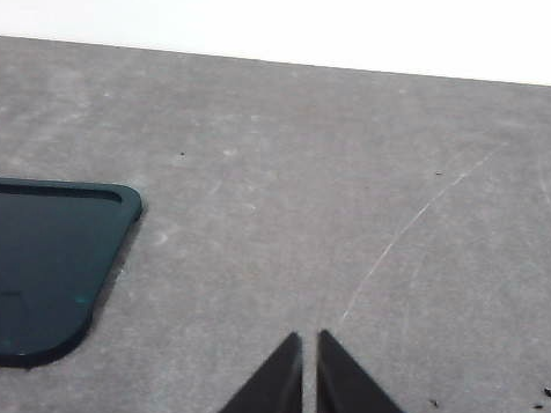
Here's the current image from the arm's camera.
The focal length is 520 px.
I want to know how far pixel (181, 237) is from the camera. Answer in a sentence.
From the lens, pixel (181, 237) is about 35.2cm away.

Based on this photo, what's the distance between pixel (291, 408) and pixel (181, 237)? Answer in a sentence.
The 3D distance between pixel (291, 408) and pixel (181, 237) comes to 26.5cm.

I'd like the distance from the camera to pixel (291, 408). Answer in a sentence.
Pixel (291, 408) sits 9.6cm from the camera.

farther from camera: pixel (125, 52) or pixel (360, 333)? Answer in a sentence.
Out of pixel (125, 52) and pixel (360, 333), the one further from the camera is pixel (125, 52).

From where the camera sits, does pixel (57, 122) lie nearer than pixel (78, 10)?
yes

